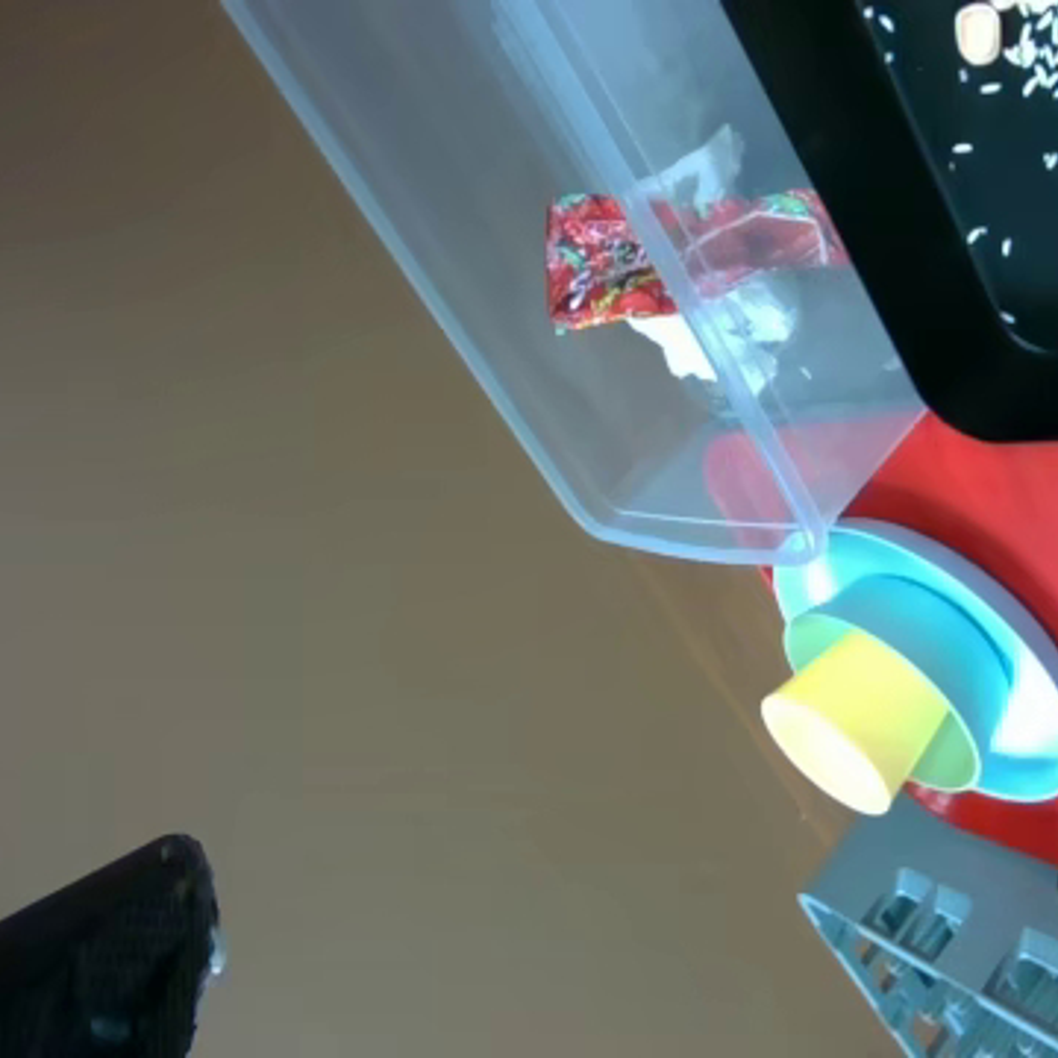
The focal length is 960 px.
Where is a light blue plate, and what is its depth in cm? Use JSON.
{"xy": [1035, 745], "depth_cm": 46.6}
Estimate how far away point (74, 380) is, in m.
0.553
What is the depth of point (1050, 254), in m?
0.301
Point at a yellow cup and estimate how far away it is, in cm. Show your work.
Pixel: (859, 709)
Edges: (807, 667), (909, 769)
Size in the image = √((909 − 807)² + (769 − 667)²) = 144 px
Actual size ≈ 6.5 cm
Distance from the camera = focal length × actual size / size in the image = 960 × 6.5 / 144 = 43.3 cm
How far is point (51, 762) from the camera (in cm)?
55.4
